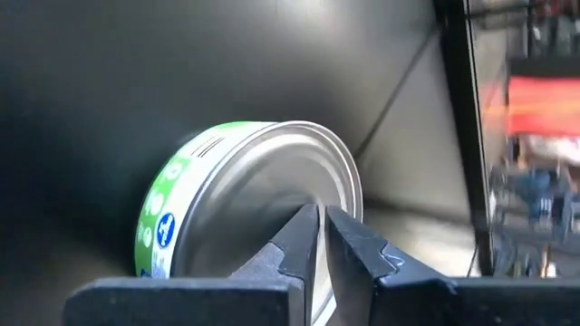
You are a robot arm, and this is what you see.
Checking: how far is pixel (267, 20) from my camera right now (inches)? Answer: 4.8 in
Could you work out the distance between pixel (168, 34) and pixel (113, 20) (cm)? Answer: 1.6 cm
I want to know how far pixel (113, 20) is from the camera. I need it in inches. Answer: 3.4 in
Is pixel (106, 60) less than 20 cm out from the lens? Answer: yes
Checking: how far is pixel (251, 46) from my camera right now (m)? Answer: 0.118 m
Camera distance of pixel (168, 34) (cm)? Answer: 9.6 cm
